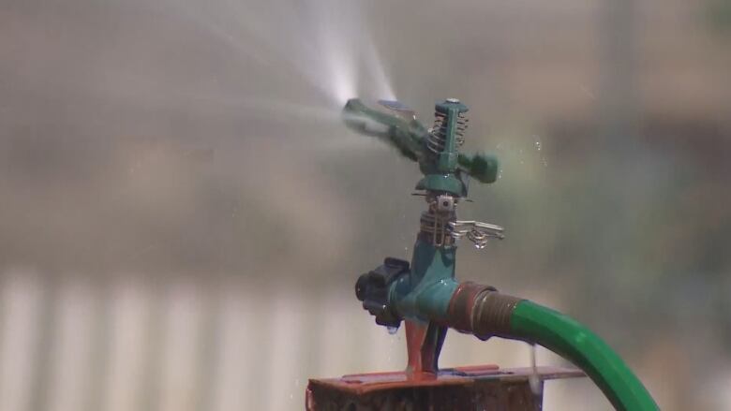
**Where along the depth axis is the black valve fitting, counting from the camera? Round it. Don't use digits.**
One hundred five centimetres.

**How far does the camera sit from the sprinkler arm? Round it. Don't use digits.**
One hundred four centimetres.

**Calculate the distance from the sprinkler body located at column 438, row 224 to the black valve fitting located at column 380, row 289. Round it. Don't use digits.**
Six centimetres.

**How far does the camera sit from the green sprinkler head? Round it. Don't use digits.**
One hundred three centimetres.

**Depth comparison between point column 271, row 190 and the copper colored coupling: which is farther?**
Point column 271, row 190.

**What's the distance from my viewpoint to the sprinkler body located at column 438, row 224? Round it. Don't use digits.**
One hundred three centimetres.

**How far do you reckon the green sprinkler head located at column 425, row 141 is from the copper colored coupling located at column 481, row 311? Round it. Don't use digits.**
Thirteen centimetres.

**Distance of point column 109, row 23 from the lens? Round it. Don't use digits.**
One hundred twenty-two centimetres.

